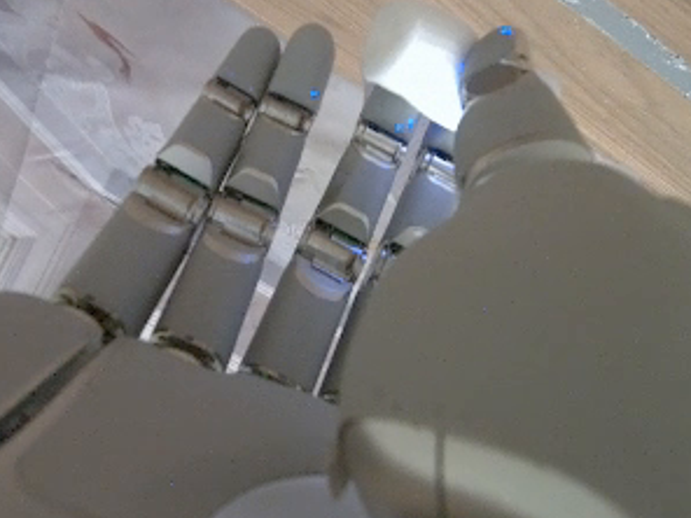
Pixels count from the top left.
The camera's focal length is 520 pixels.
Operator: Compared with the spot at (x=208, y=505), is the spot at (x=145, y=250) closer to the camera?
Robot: no
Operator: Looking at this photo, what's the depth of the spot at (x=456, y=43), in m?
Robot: Maybe 0.121 m.
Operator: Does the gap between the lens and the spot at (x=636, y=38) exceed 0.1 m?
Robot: yes
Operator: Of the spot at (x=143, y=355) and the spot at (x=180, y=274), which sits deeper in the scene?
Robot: The farther one is the spot at (x=180, y=274).
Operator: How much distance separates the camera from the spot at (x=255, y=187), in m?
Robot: 0.118 m.
